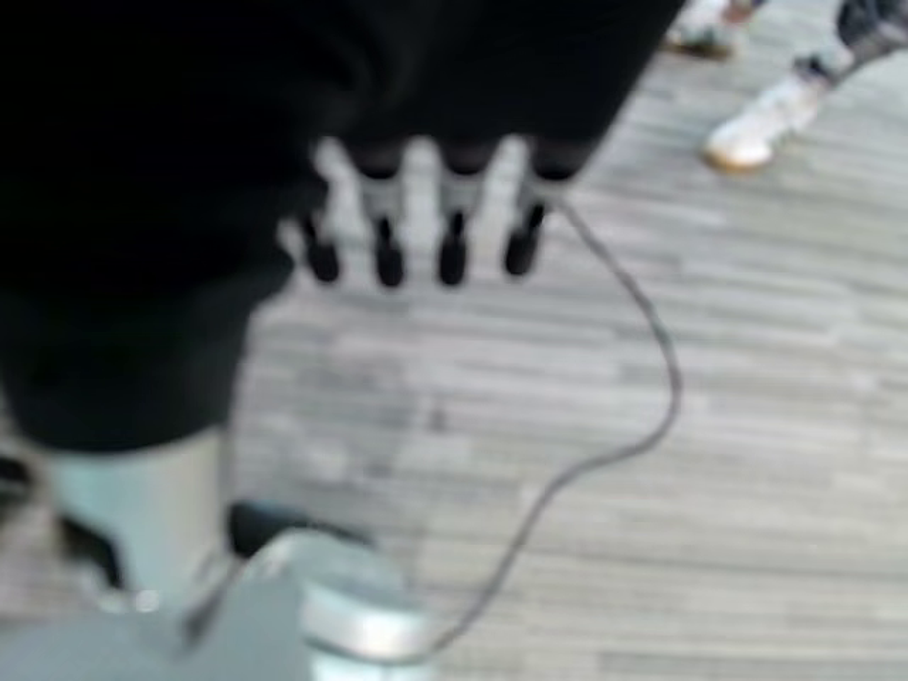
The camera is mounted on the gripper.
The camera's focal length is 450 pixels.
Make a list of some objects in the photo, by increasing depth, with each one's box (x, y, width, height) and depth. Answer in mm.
- white sneaker: [704, 74, 126, 98]; 898 mm
- white sneaker: [664, 0, 79, 60]; 1030 mm

